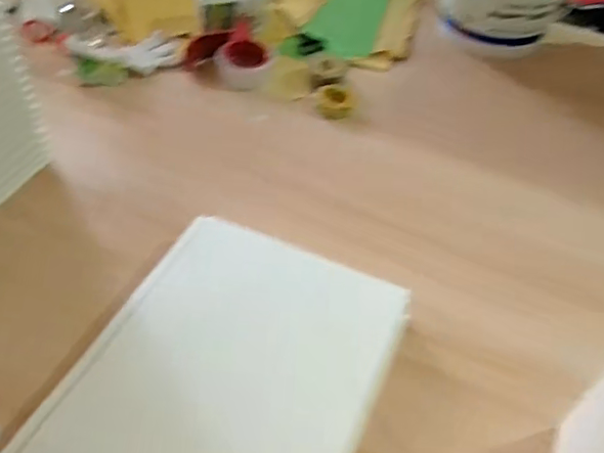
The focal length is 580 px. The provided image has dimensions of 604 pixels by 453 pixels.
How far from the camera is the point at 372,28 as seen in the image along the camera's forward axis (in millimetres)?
1136

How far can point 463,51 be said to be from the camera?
1088 millimetres

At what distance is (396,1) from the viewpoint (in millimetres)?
1186

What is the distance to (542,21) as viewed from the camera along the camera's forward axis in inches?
40.42

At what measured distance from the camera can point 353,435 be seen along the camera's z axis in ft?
1.882

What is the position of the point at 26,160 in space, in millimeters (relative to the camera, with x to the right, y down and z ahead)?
(-379, -92, 804)

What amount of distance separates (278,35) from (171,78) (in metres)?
0.219

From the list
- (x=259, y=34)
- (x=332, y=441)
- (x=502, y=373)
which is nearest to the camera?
(x=332, y=441)

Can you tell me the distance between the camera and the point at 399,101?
1.020 m

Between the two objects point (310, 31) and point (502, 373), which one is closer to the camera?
point (502, 373)

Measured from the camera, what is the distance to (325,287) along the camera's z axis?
24.21 inches

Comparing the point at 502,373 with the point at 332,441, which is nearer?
the point at 332,441

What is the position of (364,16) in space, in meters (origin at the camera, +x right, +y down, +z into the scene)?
(0.127, -0.423, 1.152)

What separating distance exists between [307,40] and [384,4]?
243mm

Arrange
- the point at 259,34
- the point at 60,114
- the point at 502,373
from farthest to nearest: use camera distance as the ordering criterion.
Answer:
the point at 259,34 > the point at 60,114 > the point at 502,373

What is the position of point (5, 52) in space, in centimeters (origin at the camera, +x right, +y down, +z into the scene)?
(-36.6, -21.5, 72.1)

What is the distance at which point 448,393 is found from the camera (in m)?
0.649

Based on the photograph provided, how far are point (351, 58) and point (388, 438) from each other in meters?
0.672

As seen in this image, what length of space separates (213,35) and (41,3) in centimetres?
30.2

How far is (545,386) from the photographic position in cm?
64.6

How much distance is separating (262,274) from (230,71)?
0.481m

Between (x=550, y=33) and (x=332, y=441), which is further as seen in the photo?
(x=550, y=33)

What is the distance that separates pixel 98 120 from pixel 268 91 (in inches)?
10.89
